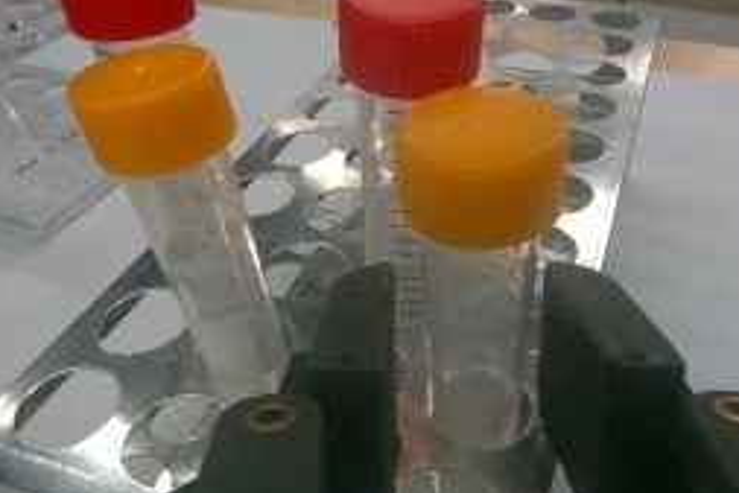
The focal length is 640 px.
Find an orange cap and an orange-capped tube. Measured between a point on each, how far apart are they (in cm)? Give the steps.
Orange cap: pixel (150, 100), depth ≈ 8.3 cm
Orange-capped tube: pixel (480, 135), depth ≈ 6.6 cm
Gap in the image plane ≈ 4.3 cm
Depth gap = 8.3 - 6.6 = 1.7 cm
Straight-line distance = √(gap in the image plane² + depth gap²) = √(4.3² + 1.7²) = 4.6 cm
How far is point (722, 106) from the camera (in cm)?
33.9
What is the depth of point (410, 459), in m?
0.102
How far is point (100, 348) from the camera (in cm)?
12.5
